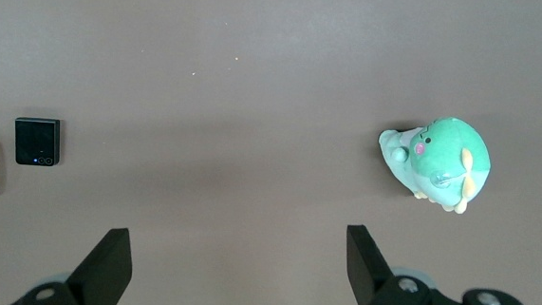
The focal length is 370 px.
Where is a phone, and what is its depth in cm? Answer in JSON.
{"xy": [37, 142], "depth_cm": 64.6}
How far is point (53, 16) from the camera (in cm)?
64.0
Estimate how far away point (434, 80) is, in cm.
65.2
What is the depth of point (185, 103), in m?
0.656
